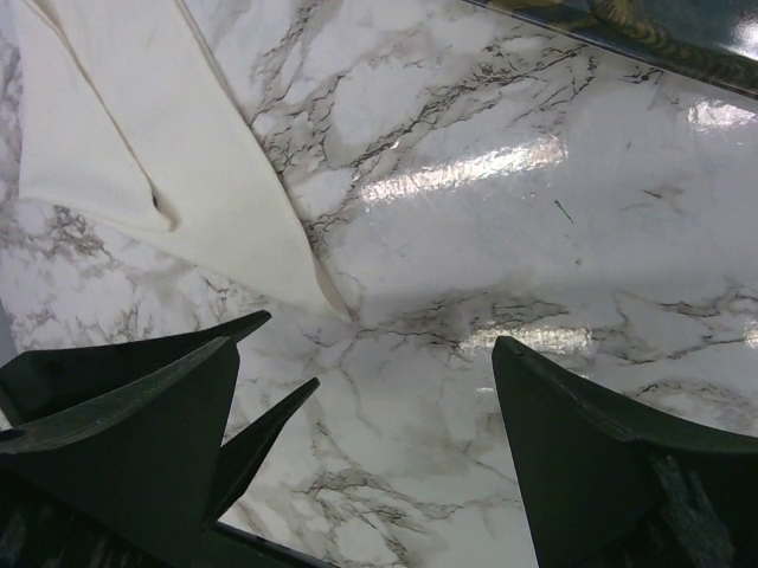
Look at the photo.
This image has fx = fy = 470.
Does the end effector need a leftward or rightward shift to align with the rolled-up cream cloth napkin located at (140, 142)? -> left
If I'm looking through this camera, how far away is the rolled-up cream cloth napkin, in millimetres? -> 396 mm
